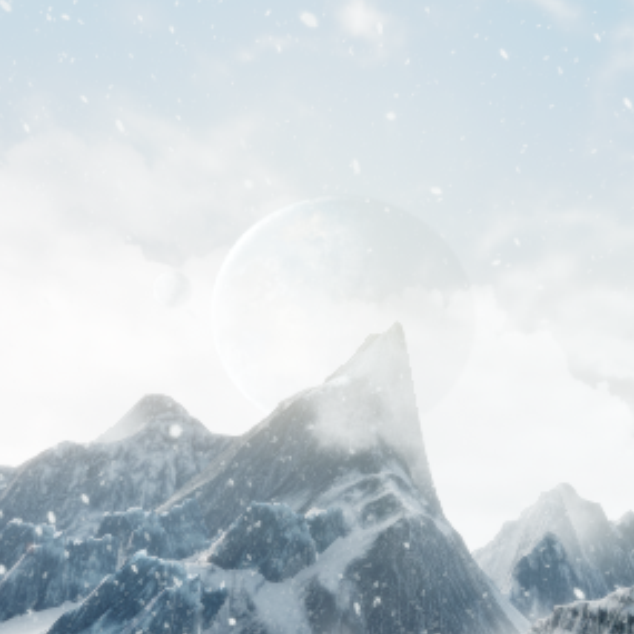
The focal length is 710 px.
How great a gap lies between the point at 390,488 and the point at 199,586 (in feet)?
59.2

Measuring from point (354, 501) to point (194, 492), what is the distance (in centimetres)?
1626

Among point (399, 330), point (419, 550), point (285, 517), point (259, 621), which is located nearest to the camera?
point (259, 621)

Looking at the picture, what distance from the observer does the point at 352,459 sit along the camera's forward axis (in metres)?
58.8

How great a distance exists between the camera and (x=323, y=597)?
39703mm

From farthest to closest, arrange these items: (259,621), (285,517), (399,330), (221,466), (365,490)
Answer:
(399,330) → (221,466) → (365,490) → (285,517) → (259,621)

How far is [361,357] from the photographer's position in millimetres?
77017

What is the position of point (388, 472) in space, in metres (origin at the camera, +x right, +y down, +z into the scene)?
(5.98, 12.68, 54.82)

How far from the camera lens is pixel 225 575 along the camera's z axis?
41946mm

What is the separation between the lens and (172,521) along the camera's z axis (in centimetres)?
5641

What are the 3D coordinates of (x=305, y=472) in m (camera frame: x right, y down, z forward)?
(-0.31, 13.80, 60.88)

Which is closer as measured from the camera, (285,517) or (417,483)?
(285,517)

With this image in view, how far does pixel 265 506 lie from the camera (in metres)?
45.7

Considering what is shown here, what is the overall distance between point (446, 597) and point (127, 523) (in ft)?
83.1

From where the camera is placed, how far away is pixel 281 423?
66046 mm

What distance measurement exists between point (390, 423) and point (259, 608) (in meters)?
27.2

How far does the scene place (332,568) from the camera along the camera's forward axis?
4230 centimetres

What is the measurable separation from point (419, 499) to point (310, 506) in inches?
316

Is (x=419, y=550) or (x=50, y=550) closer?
(x=419, y=550)

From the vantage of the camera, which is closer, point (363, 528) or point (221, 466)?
point (363, 528)

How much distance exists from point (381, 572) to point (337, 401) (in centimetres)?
2855

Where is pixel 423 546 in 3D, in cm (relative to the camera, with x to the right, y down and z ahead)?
(690, 1456, 4309)

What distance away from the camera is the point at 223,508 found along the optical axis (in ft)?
194
